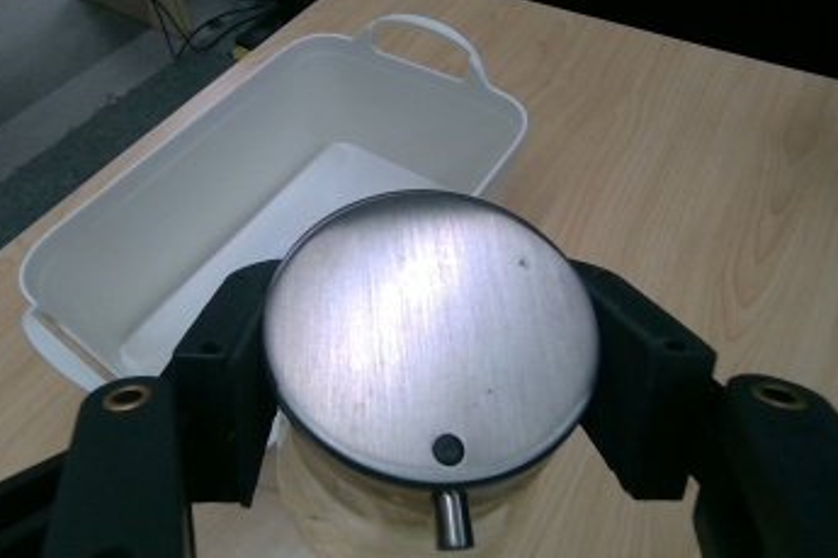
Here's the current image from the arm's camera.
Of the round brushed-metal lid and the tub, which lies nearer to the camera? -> the round brushed-metal lid
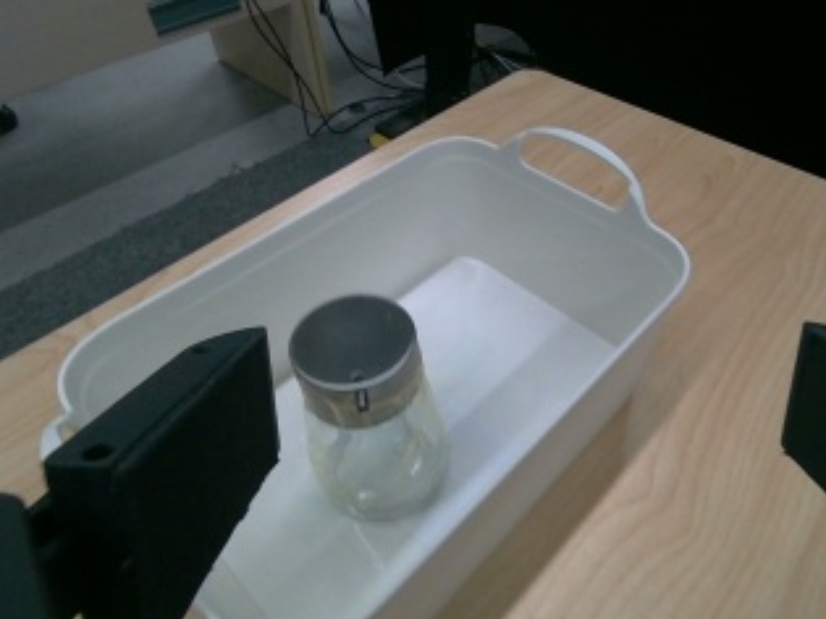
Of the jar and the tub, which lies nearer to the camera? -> the jar
